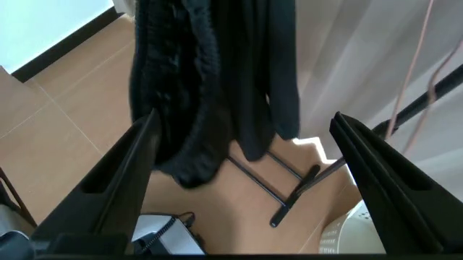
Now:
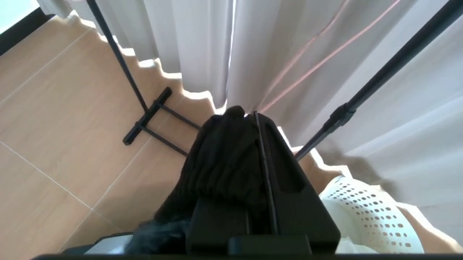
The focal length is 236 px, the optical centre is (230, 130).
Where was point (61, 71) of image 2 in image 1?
[123, 62]
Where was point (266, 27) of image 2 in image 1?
[317, 39]
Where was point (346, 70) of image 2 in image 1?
[395, 88]
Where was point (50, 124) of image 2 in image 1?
[108, 108]
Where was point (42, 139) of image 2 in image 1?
[100, 120]
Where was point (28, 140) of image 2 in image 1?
[90, 119]
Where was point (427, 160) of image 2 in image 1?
out of view
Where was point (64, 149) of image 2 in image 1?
[117, 132]
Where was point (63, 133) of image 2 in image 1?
[118, 117]
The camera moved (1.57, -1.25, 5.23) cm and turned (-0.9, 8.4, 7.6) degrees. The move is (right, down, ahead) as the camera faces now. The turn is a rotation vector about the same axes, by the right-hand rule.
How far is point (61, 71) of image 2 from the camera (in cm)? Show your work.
In image 1: (123, 62)
Lens distortion: small
Without the rotation = (123, 62) rotated by (0.9, -8.4, -7.6) degrees = (68, 70)
Shift in x = 68 - 61 = 7 px, too small to triangulate
Depth by eye ≈ 141.1 cm
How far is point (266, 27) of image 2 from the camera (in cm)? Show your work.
In image 1: (317, 39)
Lens distortion: small
Without the rotation = (317, 39) rotated by (0.9, -8.4, -7.6) degrees = (268, 30)
Shift in y = 30 - 27 = 3 px, too small to triangulate
Depth by eye ≈ 74.7 cm
